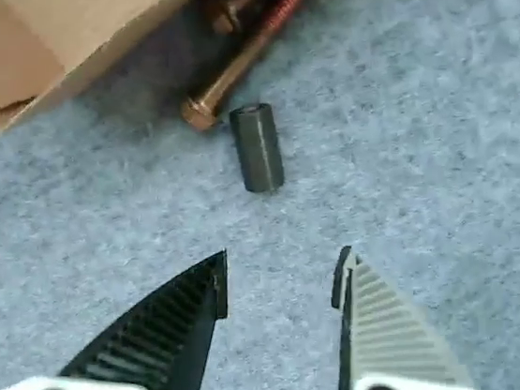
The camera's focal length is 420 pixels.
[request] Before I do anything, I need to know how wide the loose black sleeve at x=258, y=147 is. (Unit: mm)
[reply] 17 millimeters or so.
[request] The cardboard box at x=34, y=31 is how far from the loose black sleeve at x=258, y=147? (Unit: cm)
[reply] Straight line: 9.4 centimeters.
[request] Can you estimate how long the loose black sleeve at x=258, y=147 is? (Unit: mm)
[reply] close to 35 millimeters
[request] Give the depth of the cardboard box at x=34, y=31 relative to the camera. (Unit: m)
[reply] I'd estimate 0.158 meters.
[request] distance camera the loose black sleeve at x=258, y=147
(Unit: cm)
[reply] Depth: 16.4 centimeters.
